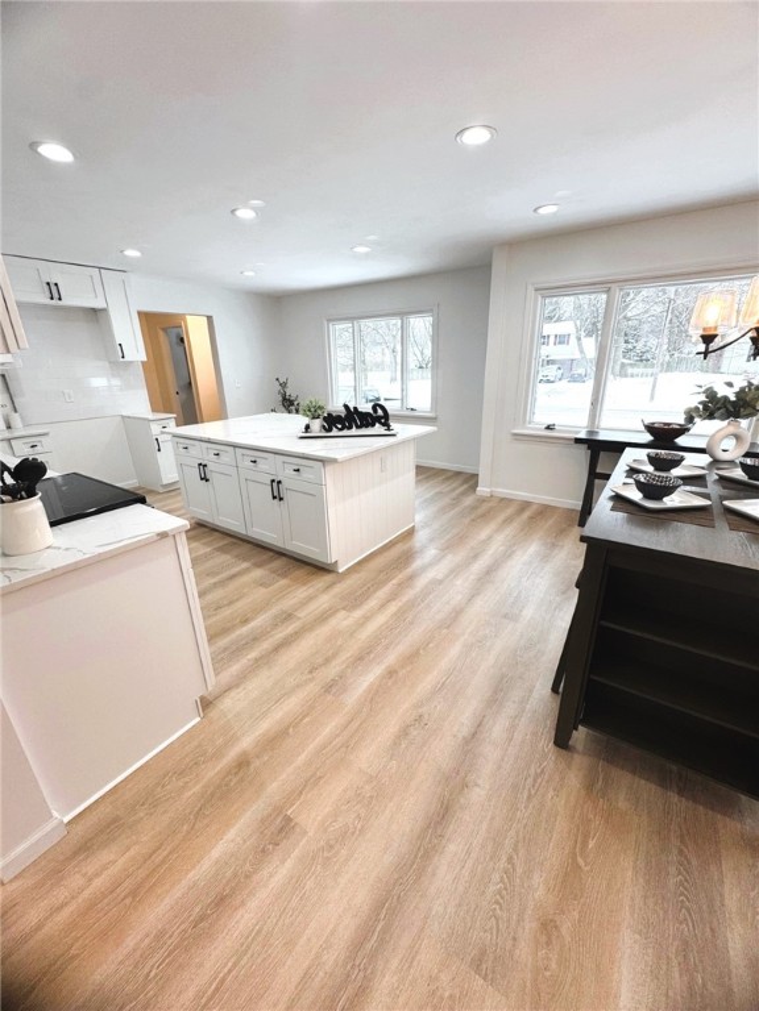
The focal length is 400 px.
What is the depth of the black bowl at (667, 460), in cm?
198.1
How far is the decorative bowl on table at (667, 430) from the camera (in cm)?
281.8
